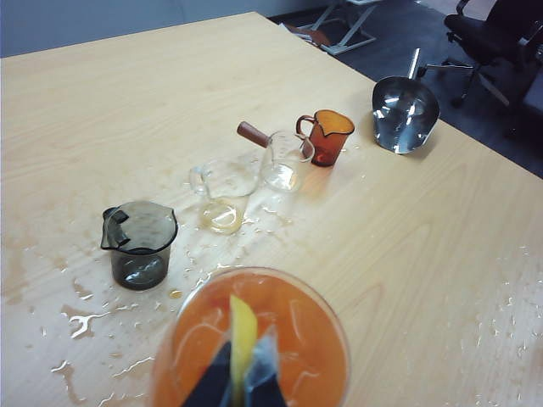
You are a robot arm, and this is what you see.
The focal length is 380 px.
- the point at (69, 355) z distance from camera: 301 mm
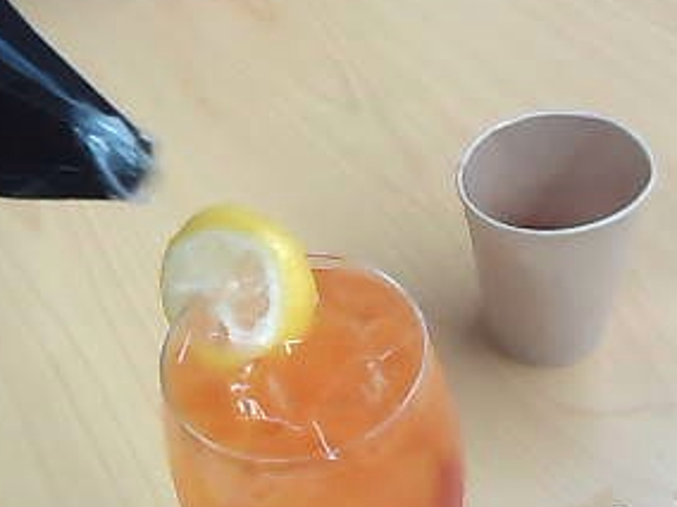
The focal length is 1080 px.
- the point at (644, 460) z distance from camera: 457 mm
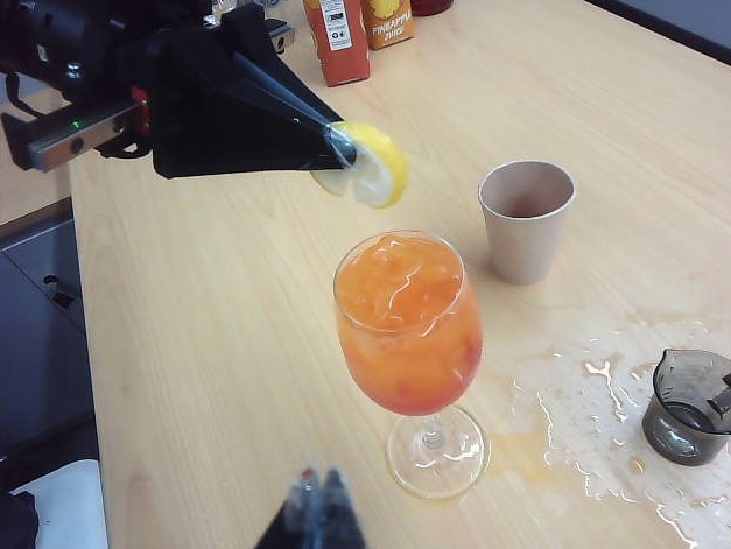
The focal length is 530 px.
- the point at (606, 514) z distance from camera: 352 mm
